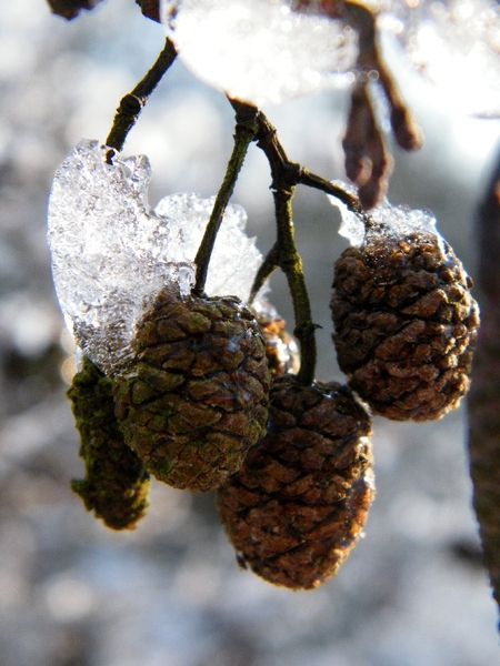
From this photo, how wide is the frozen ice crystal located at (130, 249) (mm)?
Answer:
17 millimeters
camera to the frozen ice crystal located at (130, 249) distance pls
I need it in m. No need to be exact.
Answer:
0.08 meters
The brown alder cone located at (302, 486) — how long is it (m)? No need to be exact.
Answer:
0.02 meters
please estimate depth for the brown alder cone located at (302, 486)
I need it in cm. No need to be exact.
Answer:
9 centimeters
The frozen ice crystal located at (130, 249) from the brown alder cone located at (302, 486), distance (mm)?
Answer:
26 millimeters
